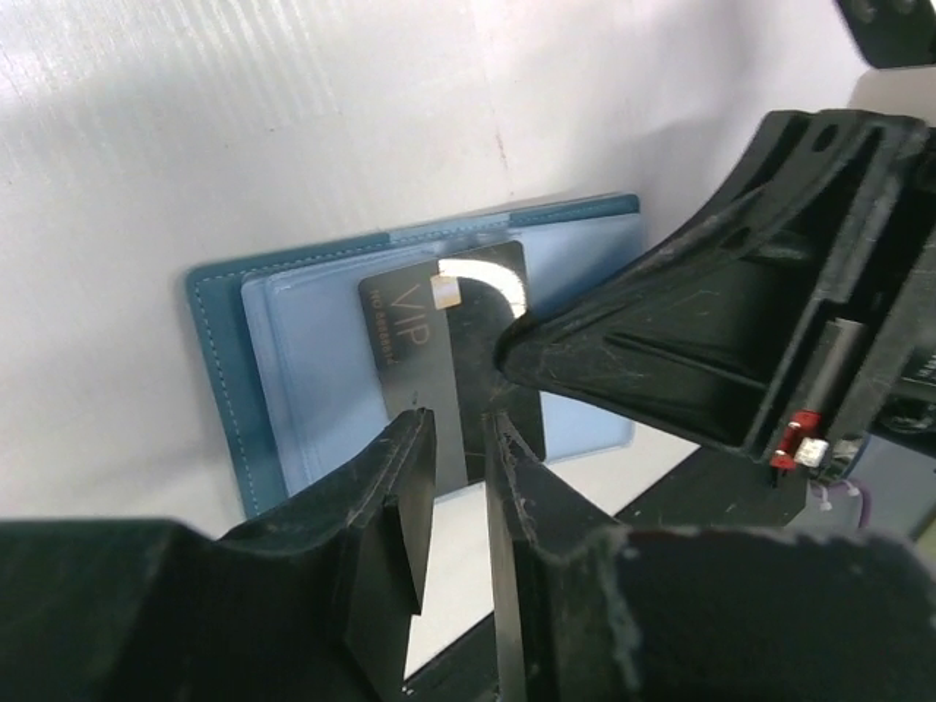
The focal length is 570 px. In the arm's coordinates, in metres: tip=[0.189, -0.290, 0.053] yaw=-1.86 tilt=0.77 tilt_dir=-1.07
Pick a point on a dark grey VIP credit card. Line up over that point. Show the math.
Dark grey VIP credit card: pixel (436, 315)
Where the gripper would land: (388, 368)
Gap right in the picture: about 0.018 m
Gap up in the picture: about 0.015 m
Picture right, in the arm's axes = (cos(yaw), sin(yaw)) = (cos(-1.86), sin(-1.86)) = (-0.285, -0.958)
Picture up, in the arm's axes = (-sin(yaw), cos(yaw)) = (0.958, -0.285)
Move = gap right * picture right + gap up * picture up = 0.018 * (-0.285, -0.958) + 0.015 * (0.958, -0.285) = (0.009, -0.022) m
Target = tip + move = (0.189, -0.290) + (0.009, -0.022) = (0.198, -0.312) m
Length of the move = sqrt(0.009^2 + (-0.022)^2) = 0.024 m
Already lined up (within 0.02 m)? 0.024 >= 0.02, so no
